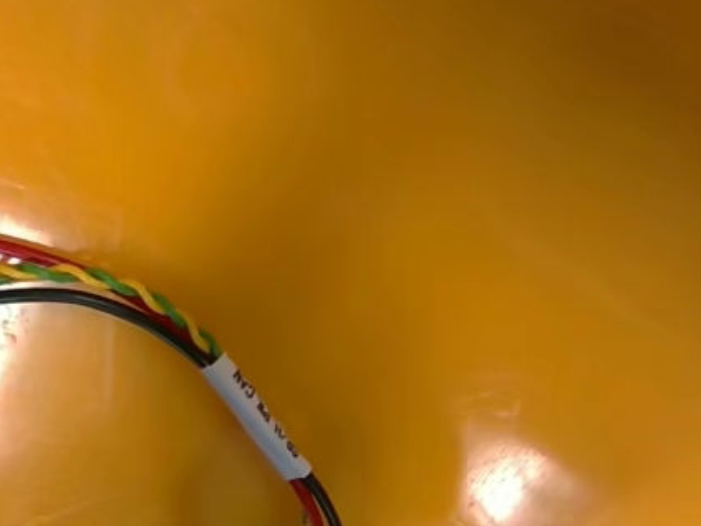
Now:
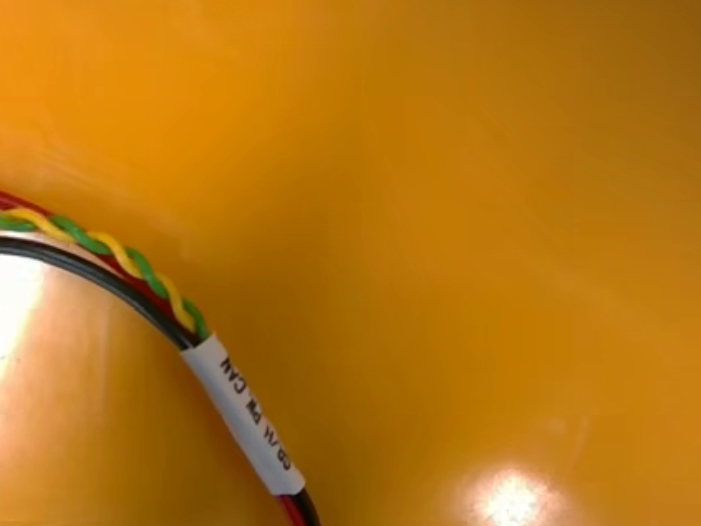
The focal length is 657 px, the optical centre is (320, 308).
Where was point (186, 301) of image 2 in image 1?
[201, 328]
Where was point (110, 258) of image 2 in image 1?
[137, 299]
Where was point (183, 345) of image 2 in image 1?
[201, 364]
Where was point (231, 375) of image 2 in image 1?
[242, 384]
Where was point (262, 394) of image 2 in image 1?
[264, 400]
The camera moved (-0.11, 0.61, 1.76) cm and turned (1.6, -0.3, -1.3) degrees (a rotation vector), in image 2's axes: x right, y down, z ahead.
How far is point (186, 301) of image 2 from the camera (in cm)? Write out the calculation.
In image 1: (201, 328)
Lens distortion: small
Without the rotation = (201, 328) rotated by (-1.6, 0.3, 1.3) degrees = (204, 344)
Disparity in y = 344 - 301 = 43 px
Pixels from centre = 344 - 308 = 36 px
Depth = (focal length · move down - pixels from centre · move ahead) / disparity = (657 · 0.61 - 36 · 1.76) / 43 = (400.77 - 63.36) / 43 = 337.41 / 43 = 7.8 cm
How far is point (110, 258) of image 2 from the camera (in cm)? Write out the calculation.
In image 1: (137, 299)
Lens distortion: small
Without the rotation = (137, 299) rotated by (-1.6, 0.3, 1.3) degrees = (141, 313)
Disparity in y = 313 - 258 = 55 px
Pixels from centre = 313 - 308 = 5 px
Depth = (focal length · move down - pixels from centre · move ahead) / disparity = (657 · 0.61 - 5 · 1.76) / 55 = (400.77 - 8.8) / 55 = 391.97 / 55 = 7.1 cm
